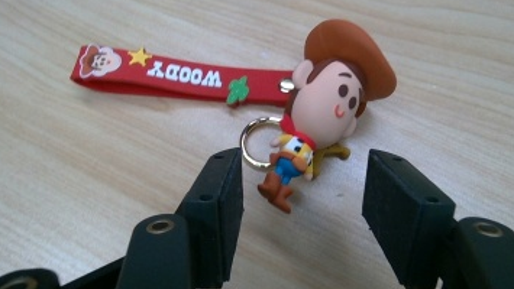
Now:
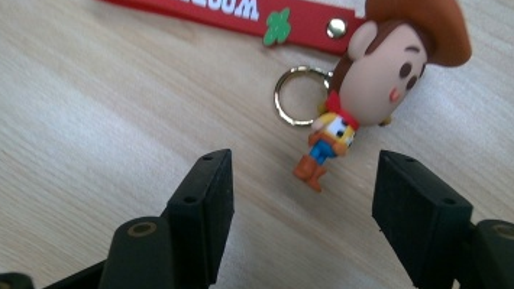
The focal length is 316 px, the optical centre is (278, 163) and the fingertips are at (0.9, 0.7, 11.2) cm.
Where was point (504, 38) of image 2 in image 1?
[428, 81]
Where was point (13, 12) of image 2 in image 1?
[14, 106]
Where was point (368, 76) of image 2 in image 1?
[313, 98]
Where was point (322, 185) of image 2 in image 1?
[291, 209]
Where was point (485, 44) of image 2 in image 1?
[413, 86]
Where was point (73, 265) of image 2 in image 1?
out of view
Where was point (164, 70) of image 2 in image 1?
[140, 135]
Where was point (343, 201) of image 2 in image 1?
[320, 235]
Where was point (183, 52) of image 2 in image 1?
[158, 120]
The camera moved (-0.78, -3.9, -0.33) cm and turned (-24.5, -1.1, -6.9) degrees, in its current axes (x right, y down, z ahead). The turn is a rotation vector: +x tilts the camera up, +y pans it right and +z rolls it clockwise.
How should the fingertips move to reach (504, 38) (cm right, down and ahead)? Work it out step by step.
Same point in image 1: (428, 81)
Lens distortion: small
Corrected for the turn = (428, 81) rotated by (24.5, 1.1, 6.9) degrees = (492, -68)
Parallax in y = -68 - 38 = -106 px
Pixels from centre = -68 - 163 = -231 px
Depth = (focal length × move down - pixels from centre × move ahead) / parallax = (316 × (-3.9) - (-231) × (-0.33)) / (-106) = (-1232.4 - 76.23) / (-106) = -1308.63 / (-106) = 12.3 cm
Right of the camera ≈ 8.9 cm
Down from the camera ≈ -5.0 cm
From the fingertips = (right, down, depth) - fingertips = (8.9, -5.0, 12.3) - (0.9, 0.7, 11.2) = (8.0, -5.7, 1.1) cm
Would closing now pinch that exact spot? no
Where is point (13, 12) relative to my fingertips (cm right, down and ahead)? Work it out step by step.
Same point in image 1: (14, 106)
Lens distortion: small
Corrected for the turn = (14, 106) rotated by (24.5, 1.1, 6.9) degrees = (-14, -95)
Parallax in y = -95 - 12 = -107 px
Pixels from centre = -95 - 163 = -258 px
Depth = (focal length × move down - pixels from centre × move ahead) / parallax = (316 × (-3.9) - (-258) × (-0.33)) / (-107) = (-1232.4 - 85.14) / (-107) = -1317.54 / (-107) = 12.3 cm
Right of the camera = (x - centre x) × depth / focal length = (13 - 278) × 12.3 / 316 = -10.3 cm
Down from the camera = (y - centre y) × depth / focal length = (12 - 163) × 12.3 / 316 = -5.9 cm
From the fingertips = (right, down, depth) - fingertips = (-10.3, -5.9, 12.3) - (0.9, 0.7, 11.2) = (-11.2, -6.6, 1.1) cm
Would closing now pinch that exact spot? no
